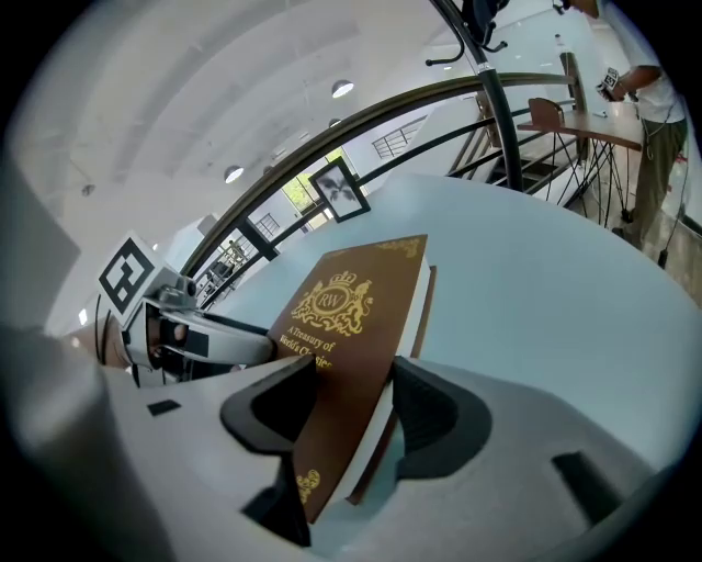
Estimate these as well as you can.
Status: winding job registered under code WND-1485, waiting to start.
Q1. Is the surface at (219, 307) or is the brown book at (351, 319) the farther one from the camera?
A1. the surface at (219, 307)

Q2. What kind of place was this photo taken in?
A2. It was taken indoors, in a bright room with white walls and a railing.

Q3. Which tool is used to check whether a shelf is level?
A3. A spirit level

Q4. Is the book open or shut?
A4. It is shut.

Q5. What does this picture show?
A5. A wide-angle view shows gripper jaws around a brown book with gold decoration, with another gripper device to the left and a person standing in the background.

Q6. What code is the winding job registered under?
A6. WND-1485

